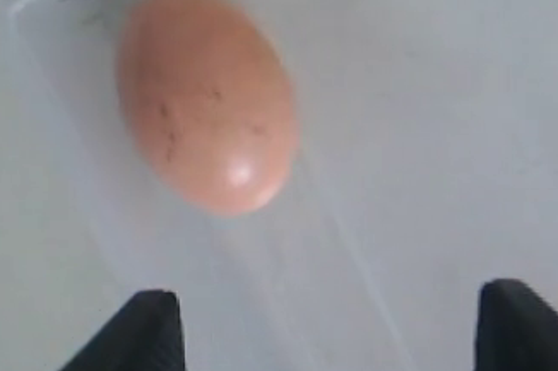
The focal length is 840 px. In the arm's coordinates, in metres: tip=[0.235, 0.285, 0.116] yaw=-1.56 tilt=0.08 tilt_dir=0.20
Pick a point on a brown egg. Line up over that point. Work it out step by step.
Brown egg: pixel (204, 86)
Where the gripper would land: (323, 111)
Offset right in the image ≈ -0.027 m
Offset up in the image ≈ 0.018 m
Image right, in the arm's axes = (cos(yaw), sin(yaw)) = (cos(-1.56), sin(-1.56)) = (0.011, -1.000)
Image up, in the arm's axes = (-sin(yaw), cos(yaw)) = (1.000, 0.011)
Move = offset right × image right + offset up × image up = -0.027 × (0.011, -1.000) + 0.018 × (1.000, 0.011) = (0.018, 0.027) m
Target = tip + move = (0.235, 0.285) + (0.018, 0.027) = (0.253, 0.312) m
Length of the move = √(0.018² + 0.027²) = 0.032 m
Lined up before moving (within 0.02 m)? 0.032 ≥ 0.02, so no
